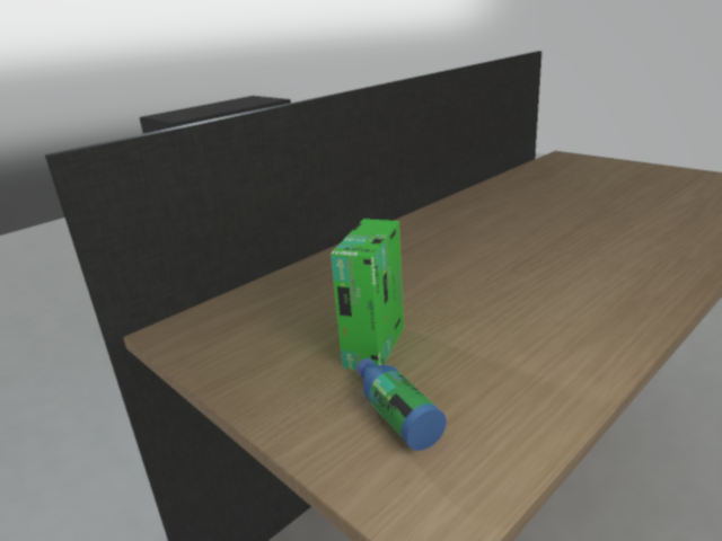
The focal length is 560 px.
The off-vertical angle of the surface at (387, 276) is 0 degrees.
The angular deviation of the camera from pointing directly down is 64 degrees.
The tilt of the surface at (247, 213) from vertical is 0 degrees.
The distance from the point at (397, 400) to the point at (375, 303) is 17 cm.
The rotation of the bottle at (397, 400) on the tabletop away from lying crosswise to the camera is 62 degrees.
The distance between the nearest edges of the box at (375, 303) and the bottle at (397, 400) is 2 cm.
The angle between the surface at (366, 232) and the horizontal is 0 degrees.
